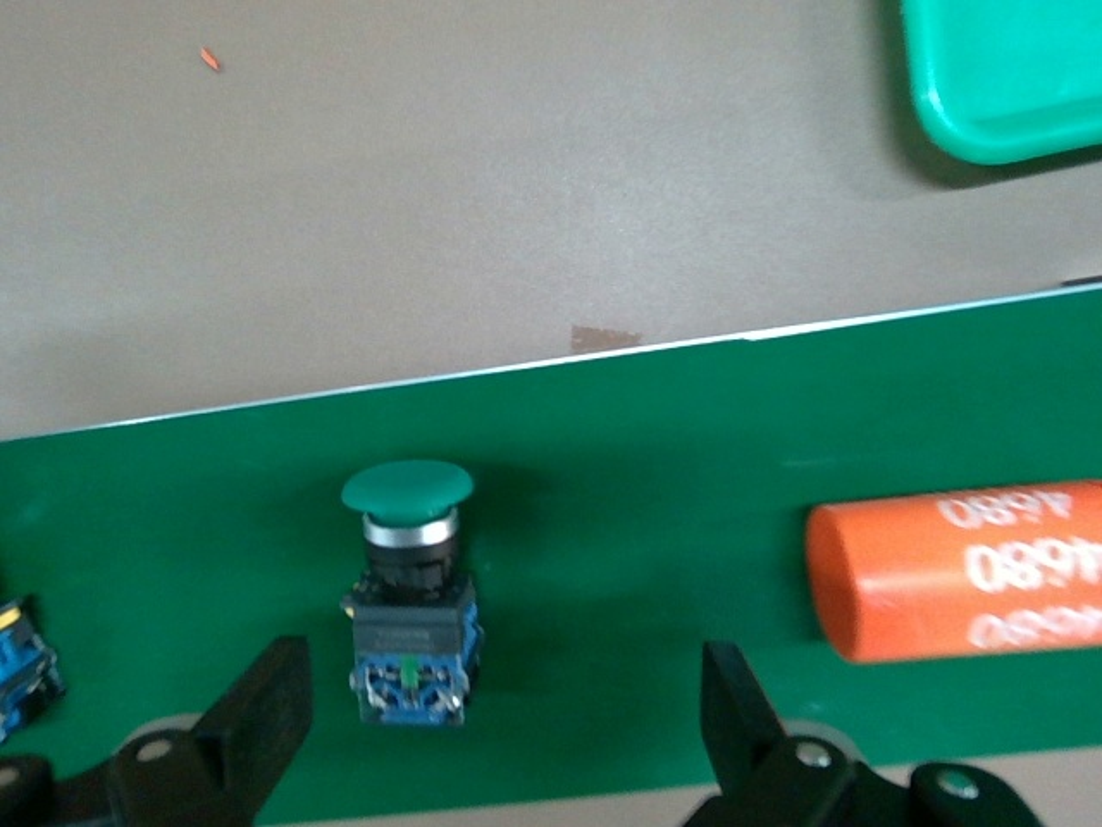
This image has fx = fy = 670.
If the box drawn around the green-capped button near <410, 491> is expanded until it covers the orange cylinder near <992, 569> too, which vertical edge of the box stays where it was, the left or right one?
left
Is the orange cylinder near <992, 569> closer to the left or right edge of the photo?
right
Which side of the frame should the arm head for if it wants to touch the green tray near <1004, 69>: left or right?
right
